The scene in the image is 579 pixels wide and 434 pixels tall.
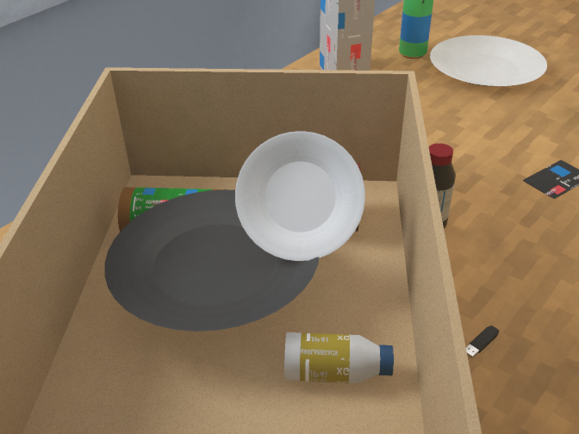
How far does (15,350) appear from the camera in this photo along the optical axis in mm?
614

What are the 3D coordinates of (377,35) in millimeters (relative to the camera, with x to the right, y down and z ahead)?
(177, -363, 1328)

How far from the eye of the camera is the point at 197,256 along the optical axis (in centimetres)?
74.2

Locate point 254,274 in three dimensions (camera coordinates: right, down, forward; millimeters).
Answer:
(-38, 62, 715)

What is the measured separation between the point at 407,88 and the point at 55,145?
2206 mm

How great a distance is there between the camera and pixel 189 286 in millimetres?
703

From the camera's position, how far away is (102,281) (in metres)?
0.792

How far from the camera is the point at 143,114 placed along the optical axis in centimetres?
89.6

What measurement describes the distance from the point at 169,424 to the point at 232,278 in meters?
0.162

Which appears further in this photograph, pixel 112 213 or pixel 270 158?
pixel 112 213

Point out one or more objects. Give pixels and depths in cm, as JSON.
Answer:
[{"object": "bottle", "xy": [335, 358], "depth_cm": 64.6}, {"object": "plug", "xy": [482, 341], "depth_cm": 70.9}, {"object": "plate", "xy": [199, 267], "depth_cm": 72.6}]

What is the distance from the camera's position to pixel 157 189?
828mm

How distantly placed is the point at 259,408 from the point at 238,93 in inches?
16.28

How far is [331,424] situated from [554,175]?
529mm

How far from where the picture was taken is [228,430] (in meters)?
0.633

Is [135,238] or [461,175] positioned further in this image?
[461,175]

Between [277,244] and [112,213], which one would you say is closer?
[277,244]

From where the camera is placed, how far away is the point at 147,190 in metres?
0.823
